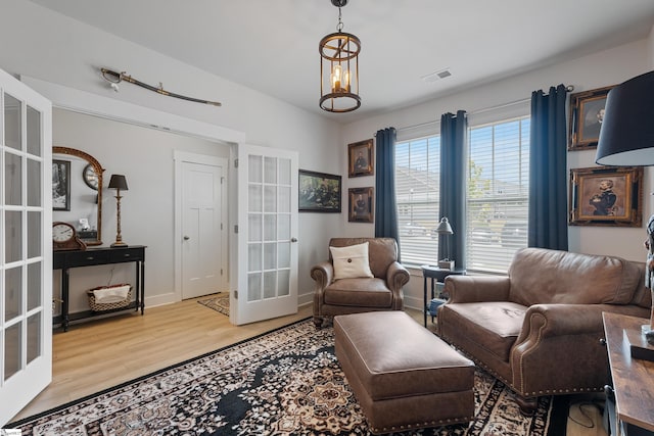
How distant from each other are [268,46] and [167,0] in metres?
0.80

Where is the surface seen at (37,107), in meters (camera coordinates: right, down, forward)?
(-1.92, -0.73, 1.95)

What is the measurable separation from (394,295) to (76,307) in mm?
3645

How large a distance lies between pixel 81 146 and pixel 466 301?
4.50 metres

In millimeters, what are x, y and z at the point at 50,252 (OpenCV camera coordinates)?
(-1949, 245, 2078)

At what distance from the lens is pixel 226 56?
8.99 ft

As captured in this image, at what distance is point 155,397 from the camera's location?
6.37 feet

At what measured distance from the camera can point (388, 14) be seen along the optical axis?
7.06ft

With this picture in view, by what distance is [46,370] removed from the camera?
205cm

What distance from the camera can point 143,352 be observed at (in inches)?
103

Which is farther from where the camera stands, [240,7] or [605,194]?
[605,194]

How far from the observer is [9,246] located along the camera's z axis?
1.77 metres

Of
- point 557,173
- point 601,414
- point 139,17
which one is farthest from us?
point 557,173

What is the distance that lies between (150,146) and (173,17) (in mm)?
2253

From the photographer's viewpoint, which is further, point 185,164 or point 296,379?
point 185,164

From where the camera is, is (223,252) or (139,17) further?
(223,252)

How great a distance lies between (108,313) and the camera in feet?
11.2

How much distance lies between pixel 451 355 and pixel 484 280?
1272 millimetres

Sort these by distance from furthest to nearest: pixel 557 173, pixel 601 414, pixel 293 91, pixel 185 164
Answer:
pixel 185 164 > pixel 293 91 > pixel 557 173 > pixel 601 414

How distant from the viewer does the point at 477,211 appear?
132 inches

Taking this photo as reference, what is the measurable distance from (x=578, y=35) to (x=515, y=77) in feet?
2.28

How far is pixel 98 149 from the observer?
11.8 feet

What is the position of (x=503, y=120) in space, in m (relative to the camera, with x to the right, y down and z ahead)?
(1.87, -1.03, 3.12)
